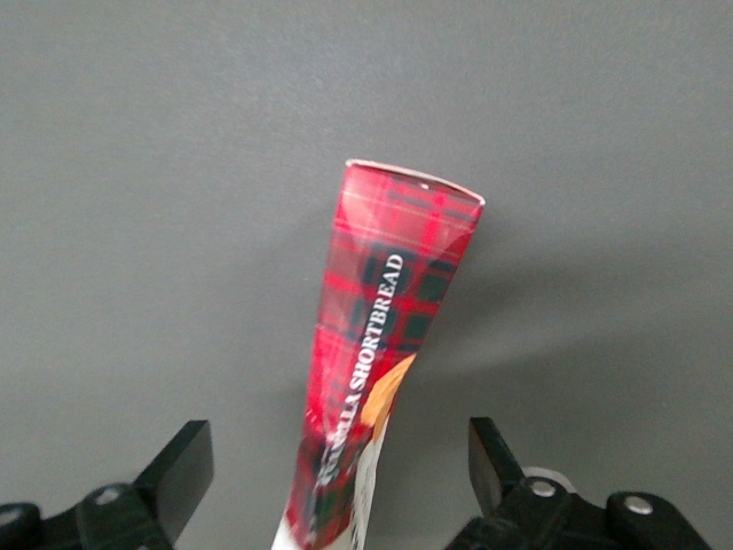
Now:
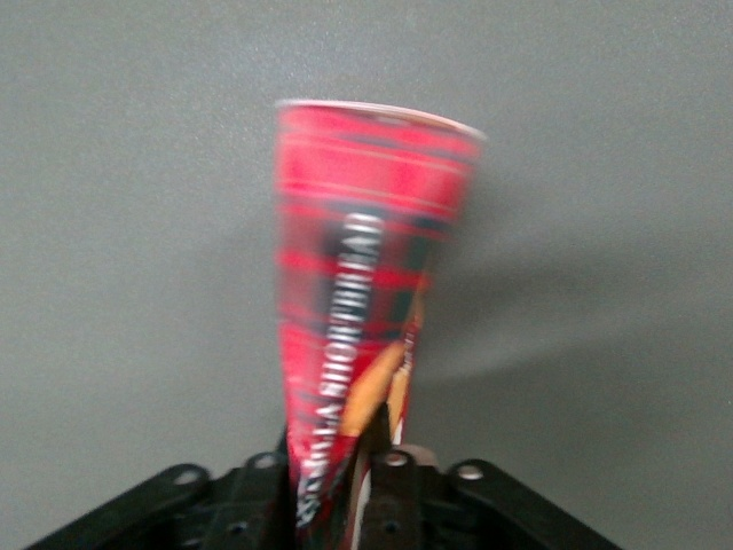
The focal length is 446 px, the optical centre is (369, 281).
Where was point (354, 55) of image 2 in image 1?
[347, 94]
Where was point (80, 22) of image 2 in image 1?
[111, 56]
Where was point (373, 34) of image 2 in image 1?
[365, 77]
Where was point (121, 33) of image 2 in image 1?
[146, 67]
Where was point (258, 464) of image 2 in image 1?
on the gripper
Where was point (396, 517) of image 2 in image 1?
on the gripper
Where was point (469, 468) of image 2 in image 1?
on the gripper
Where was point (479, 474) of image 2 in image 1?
on the gripper
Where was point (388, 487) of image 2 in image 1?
on the gripper
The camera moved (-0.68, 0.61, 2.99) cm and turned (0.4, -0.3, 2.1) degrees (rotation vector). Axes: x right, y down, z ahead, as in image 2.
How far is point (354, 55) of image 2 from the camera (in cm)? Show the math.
Match in image 1: (347, 94)
Lens distortion: small
Without the rotation = (347, 94) rotated by (-0.4, 0.3, -2.1) degrees = (343, 99)
Shift in y = 99 - 55 = 44 px
Pixels from centre = 99 - 281 = -182 px
Depth = (focal length · move down - pixels from centre · move ahead) / shift = (446 · 0.61 - (-182) · 2.99) / 44 = (272.06 - (-544.18)) / 44 = 816.24 / 44 = 18.6 cm
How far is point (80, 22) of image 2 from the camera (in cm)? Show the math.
Match in image 1: (111, 56)
Lens distortion: small
Without the rotation = (111, 56) rotated by (-0.4, 0.3, -2.1) degrees = (107, 70)
Shift in y = 70 - 22 = 48 px
Pixels from centre = 70 - 281 = -211 px
Depth = (focal length · move down - pixels from centre · move ahead) / shift = (446 · 0.61 - (-211) · 2.99) / 48 = (272.06 - (-630.89)) / 48 = 902.95 / 48 = 18.8 cm
